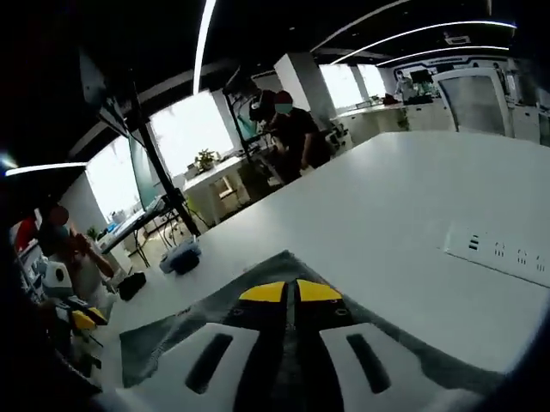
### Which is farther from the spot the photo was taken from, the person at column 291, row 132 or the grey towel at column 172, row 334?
person

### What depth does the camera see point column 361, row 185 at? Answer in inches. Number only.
14.5

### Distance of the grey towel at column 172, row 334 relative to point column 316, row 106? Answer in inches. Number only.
170.0

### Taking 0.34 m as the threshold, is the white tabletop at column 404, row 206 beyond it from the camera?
no

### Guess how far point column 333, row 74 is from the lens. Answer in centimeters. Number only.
430.0

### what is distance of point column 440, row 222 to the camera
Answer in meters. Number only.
0.180

